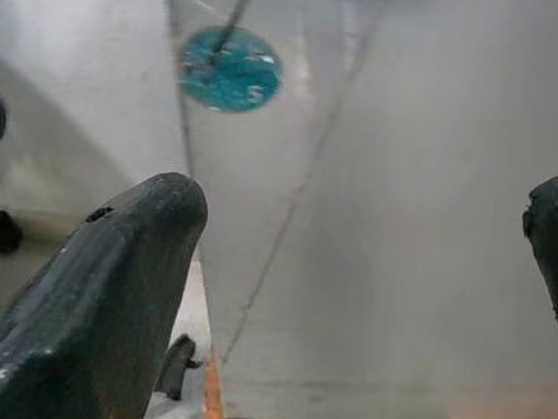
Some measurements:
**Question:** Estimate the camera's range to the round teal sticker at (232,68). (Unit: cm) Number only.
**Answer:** 36.5

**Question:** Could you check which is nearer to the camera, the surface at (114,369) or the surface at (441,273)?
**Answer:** surface at (114,369)

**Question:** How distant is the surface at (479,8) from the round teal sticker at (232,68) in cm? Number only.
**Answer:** 17.3

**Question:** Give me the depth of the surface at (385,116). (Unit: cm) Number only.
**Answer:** 37.5

